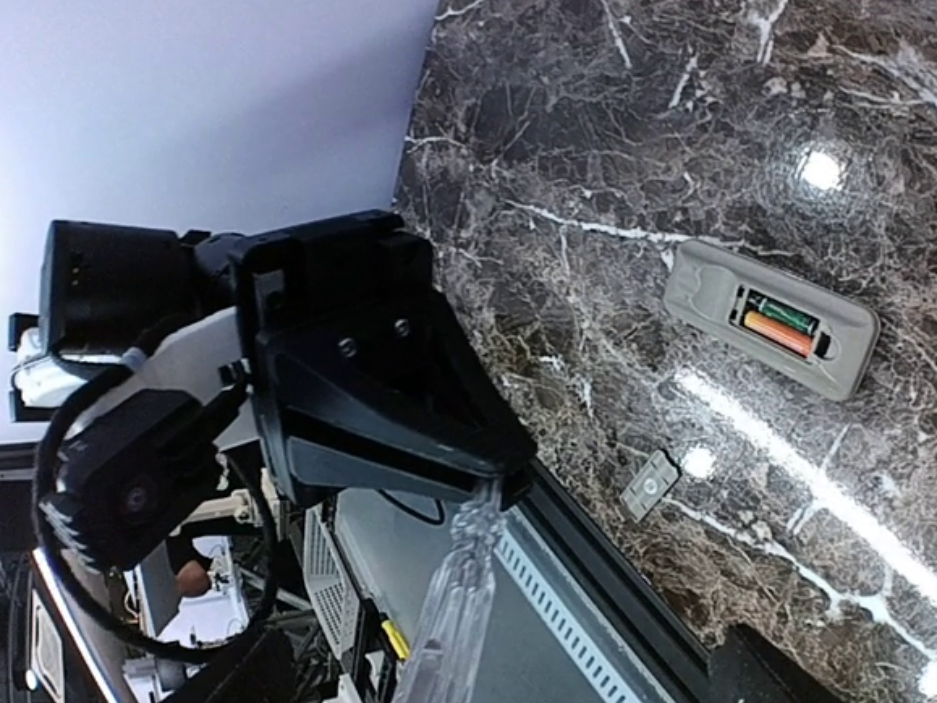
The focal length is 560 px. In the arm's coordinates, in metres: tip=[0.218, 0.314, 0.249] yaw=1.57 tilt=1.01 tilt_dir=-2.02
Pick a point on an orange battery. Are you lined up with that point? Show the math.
Orange battery: at (756, 321)
Spot straight below the gripper: (504, 660)
Gap right in the image ≈ -0.077 m, after correcting for the viewing angle (in raw pixels, the point is right of the landing spot)
Gap up in the image ≈ 0.069 m
Image right, in the arm's axes = (cos(yaw), sin(yaw)) = (cos(1.57), sin(1.57)) = (0.001, 1.000)
Image up, in the arm's axes = (-sin(yaw), cos(yaw)) = (-1.000, 0.001)
Move = gap right × image right + gap up × image up = -0.077 × (0.001, 1.000) + 0.069 × (-1.000, 0.001) = (-0.069, -0.077) m
Goal = tip + move = (0.218, 0.314) + (-0.069, -0.077) = (0.149, 0.237) m
Length of the move = √((-0.069)² + (-0.077)²) = 0.103 m
Lined up (within 0.02 m)? 0.103 ≥ 0.02, so no
